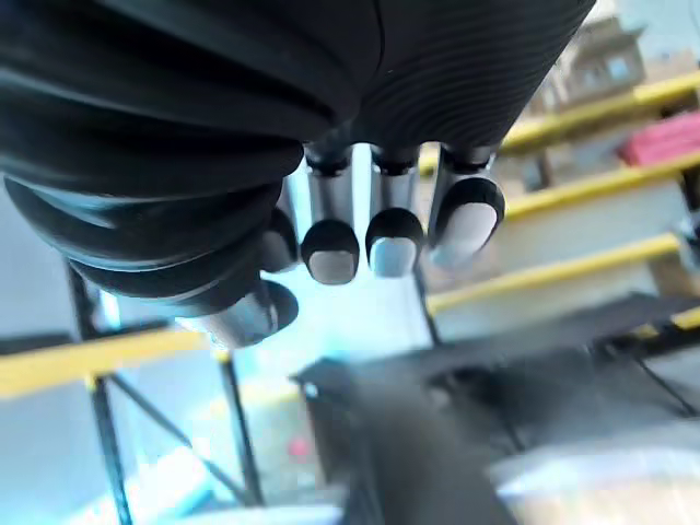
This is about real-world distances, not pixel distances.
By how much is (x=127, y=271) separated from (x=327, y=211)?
0.068 m

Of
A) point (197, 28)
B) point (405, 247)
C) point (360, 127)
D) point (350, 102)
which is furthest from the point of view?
point (405, 247)

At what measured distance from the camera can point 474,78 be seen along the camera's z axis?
0.065m

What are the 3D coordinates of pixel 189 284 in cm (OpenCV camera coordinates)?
(-2.8, 0.2, 6.1)

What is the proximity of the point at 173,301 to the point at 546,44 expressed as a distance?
8.6 centimetres

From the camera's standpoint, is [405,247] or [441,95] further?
[405,247]

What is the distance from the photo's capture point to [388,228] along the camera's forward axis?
4.41 inches

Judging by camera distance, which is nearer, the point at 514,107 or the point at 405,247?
the point at 514,107

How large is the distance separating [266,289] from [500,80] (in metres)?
0.071

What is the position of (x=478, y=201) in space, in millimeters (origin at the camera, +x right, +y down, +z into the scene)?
(41, -22, 98)

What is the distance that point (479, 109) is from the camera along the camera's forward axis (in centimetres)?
7.4

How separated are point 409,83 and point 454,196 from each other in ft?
0.140

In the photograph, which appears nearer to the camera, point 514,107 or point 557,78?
point 514,107

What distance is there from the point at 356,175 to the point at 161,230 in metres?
0.093

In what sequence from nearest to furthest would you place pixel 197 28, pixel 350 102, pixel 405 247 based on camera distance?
pixel 197 28
pixel 350 102
pixel 405 247

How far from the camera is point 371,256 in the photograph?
0.118m

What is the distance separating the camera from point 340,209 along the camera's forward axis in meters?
0.113

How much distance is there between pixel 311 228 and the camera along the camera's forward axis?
114 millimetres

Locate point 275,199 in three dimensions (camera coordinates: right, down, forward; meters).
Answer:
(-0.013, -0.015, 0.066)

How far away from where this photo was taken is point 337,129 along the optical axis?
8.4 centimetres

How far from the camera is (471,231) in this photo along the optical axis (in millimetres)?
107

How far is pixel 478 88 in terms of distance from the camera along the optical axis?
6.8 cm
